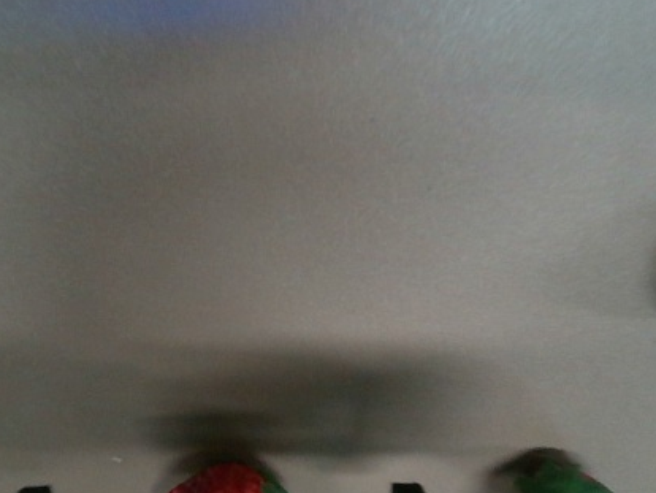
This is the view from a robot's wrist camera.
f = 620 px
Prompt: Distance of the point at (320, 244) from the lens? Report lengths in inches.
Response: 5.7 inches.

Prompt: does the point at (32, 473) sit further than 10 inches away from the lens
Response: No.

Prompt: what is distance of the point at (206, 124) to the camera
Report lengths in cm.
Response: 13.1 centimetres.

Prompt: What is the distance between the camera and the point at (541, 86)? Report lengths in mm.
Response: 132 millimetres.

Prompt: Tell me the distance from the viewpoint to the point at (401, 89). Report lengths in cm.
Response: 13.1 centimetres.

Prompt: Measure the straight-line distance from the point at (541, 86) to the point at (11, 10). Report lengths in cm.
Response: 10.8 centimetres.

